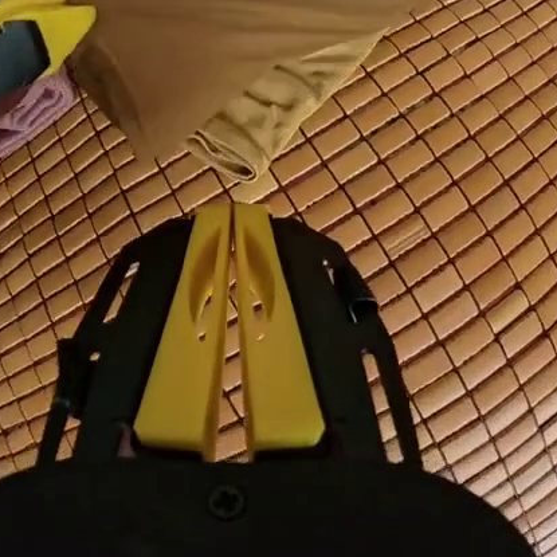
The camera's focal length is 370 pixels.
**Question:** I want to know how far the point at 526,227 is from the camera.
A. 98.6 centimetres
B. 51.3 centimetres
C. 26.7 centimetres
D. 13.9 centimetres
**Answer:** C

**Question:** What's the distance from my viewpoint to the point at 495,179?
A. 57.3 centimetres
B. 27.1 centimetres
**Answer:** B

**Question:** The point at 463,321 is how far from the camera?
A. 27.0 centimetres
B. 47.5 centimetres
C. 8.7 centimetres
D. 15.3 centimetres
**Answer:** A

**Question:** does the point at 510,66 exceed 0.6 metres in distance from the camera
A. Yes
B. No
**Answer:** B

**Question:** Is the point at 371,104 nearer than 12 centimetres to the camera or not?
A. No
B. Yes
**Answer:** A

